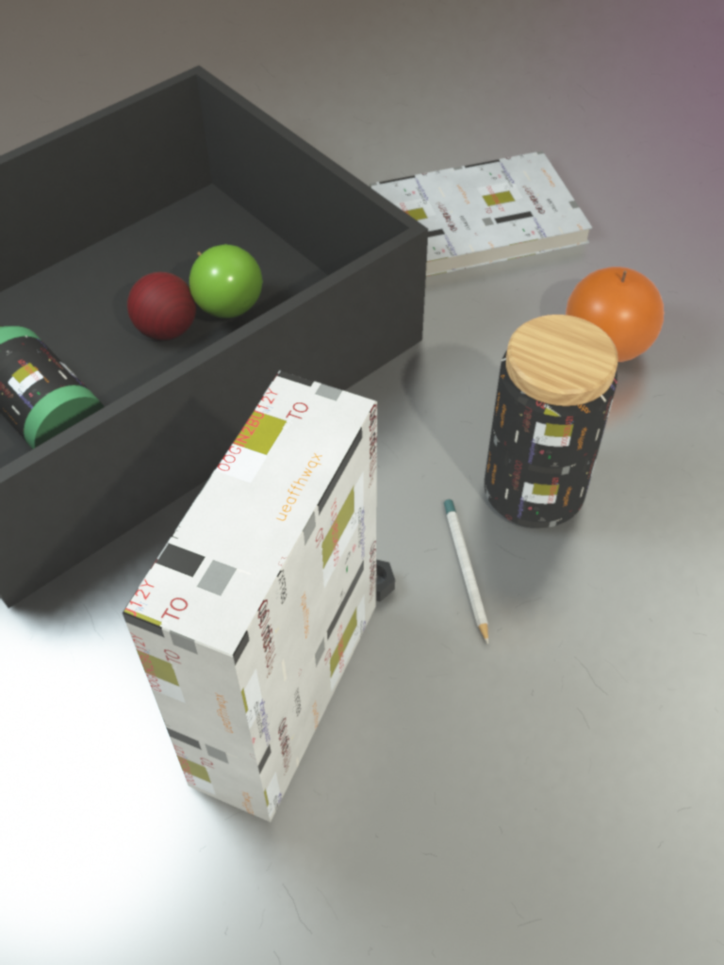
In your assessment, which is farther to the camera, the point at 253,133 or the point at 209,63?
the point at 209,63

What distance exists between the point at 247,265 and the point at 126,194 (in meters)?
0.184

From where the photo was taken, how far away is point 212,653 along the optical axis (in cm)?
47.8

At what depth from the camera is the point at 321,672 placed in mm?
646

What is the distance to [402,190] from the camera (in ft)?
3.242

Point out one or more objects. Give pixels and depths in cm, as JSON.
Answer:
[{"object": "pencil", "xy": [467, 568], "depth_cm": 74.8}, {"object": "jar", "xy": [549, 418], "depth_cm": 67.3}]

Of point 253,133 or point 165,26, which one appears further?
point 165,26

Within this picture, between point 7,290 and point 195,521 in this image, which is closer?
point 195,521

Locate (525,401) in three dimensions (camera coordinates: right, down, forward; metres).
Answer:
(0.106, -0.052, 0.675)

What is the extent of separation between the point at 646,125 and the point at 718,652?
1.993 ft

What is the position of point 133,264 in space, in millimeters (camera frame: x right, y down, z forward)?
(-208, -199, 951)

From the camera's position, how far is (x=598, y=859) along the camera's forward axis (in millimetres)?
631

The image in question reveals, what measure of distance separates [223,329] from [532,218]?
304mm

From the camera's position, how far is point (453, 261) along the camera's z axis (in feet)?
3.085

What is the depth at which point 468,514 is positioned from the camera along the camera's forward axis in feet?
2.576

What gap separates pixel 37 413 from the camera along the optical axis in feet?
2.525

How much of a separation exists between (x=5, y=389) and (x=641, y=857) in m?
0.552

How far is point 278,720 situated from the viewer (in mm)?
584
